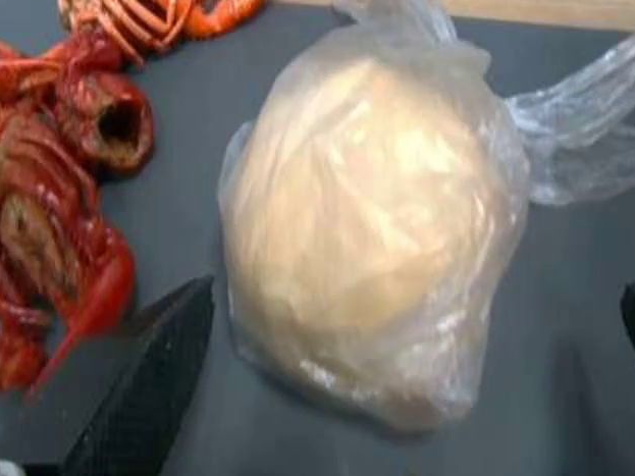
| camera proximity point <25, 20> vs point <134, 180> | Point <134, 180> |
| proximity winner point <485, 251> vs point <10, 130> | Point <485, 251> |
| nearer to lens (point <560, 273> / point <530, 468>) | Point <530, 468> |
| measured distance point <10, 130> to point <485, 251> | 14.5cm |
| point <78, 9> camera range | 21.6cm |
